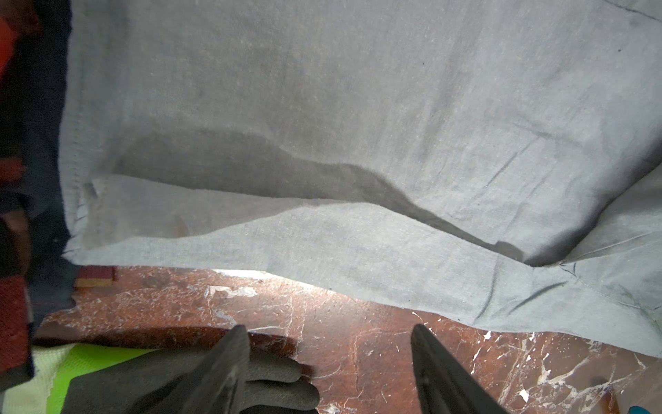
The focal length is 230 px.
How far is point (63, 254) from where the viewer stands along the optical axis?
0.118m

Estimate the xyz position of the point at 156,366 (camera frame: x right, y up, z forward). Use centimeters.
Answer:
(-12.0, -10.4, 16.0)

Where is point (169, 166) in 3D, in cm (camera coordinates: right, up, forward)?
(-9.8, 2.3, 14.2)

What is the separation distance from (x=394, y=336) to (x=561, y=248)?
185 millimetres

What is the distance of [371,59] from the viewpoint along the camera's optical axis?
0.489ft

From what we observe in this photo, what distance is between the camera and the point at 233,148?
14.7cm

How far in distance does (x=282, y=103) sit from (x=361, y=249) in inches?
4.37

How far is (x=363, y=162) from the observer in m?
0.165

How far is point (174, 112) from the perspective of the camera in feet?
0.442

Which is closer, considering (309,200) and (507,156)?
(309,200)

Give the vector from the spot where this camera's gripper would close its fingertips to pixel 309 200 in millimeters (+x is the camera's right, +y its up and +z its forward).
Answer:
(-13, 54, 63)

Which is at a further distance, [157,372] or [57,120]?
[157,372]

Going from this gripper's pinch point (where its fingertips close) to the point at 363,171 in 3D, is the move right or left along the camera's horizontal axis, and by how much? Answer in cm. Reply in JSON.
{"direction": "right", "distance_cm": 2.5}

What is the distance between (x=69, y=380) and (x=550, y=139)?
0.393 m

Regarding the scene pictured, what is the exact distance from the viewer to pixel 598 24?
0.173 meters

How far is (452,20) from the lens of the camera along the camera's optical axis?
0.152m

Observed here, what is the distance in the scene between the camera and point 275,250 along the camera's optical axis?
0.525 ft

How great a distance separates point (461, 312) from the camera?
0.224 m

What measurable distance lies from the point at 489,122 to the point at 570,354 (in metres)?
0.319

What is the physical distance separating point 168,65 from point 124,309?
0.508 ft

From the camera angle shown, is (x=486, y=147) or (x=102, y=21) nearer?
(x=102, y=21)

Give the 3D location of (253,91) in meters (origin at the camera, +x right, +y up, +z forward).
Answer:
(-0.047, 0.065, 0.141)

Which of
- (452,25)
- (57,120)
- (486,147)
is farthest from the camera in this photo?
(486,147)

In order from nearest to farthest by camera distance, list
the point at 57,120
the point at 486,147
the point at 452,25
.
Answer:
the point at 57,120 < the point at 452,25 < the point at 486,147

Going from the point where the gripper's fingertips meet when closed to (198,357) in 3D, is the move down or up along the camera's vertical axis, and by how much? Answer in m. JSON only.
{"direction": "down", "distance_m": 0.052}

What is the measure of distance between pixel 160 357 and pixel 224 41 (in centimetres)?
19.7

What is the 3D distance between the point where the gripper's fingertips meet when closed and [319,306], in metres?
0.105
